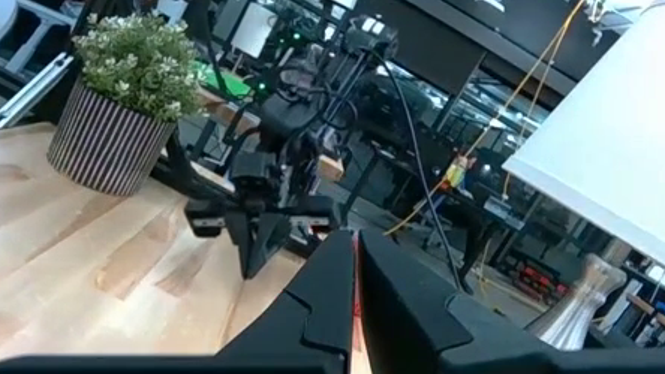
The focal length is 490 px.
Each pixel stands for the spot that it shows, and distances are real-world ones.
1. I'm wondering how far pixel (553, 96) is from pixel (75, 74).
Approx. 189 in
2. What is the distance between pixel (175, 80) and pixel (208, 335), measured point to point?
Approx. 13 in
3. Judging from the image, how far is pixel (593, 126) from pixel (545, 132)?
Approx. 2 in
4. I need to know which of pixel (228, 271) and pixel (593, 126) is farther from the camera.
Pixel (228, 271)
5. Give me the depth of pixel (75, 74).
Approx. 28 in
